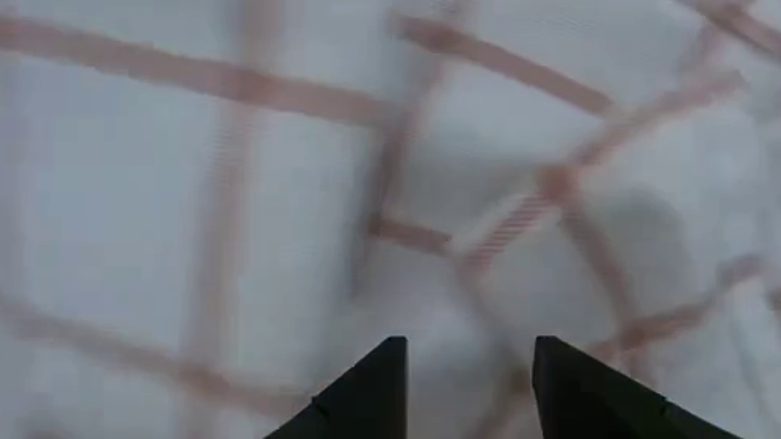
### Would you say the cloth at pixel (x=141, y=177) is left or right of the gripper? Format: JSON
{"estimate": "left"}

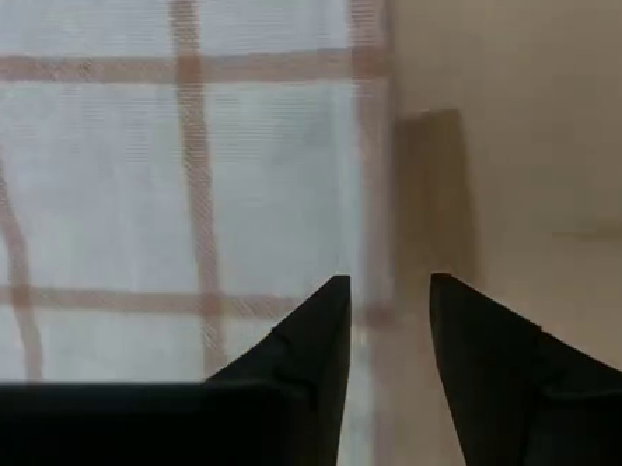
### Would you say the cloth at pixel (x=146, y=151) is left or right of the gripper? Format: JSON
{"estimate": "left"}

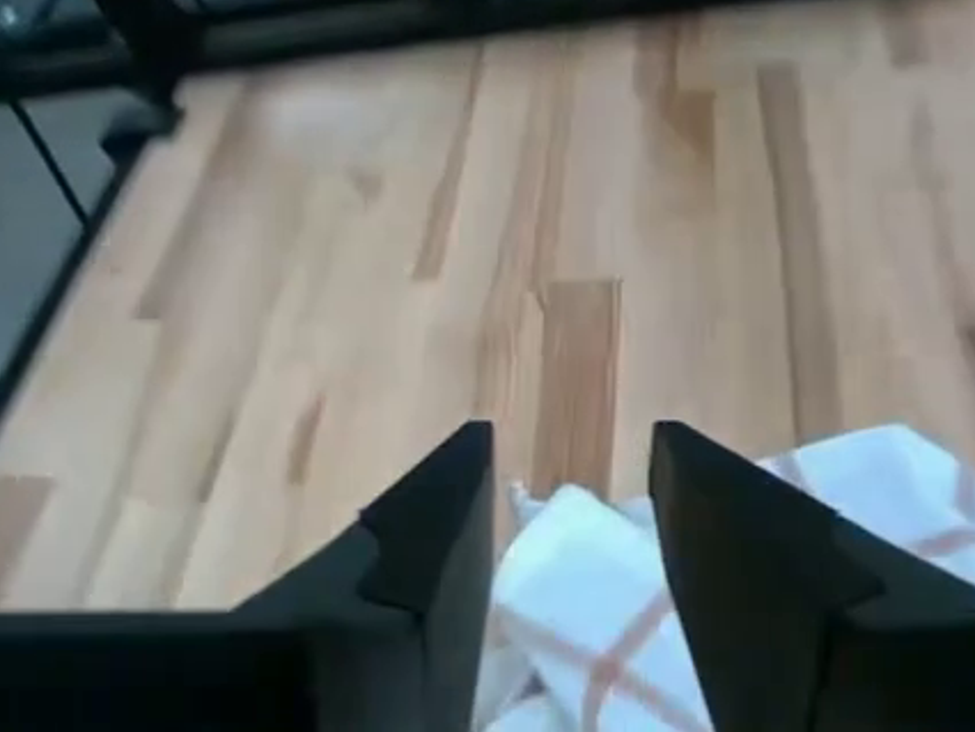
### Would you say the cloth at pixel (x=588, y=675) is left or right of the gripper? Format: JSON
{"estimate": "right"}

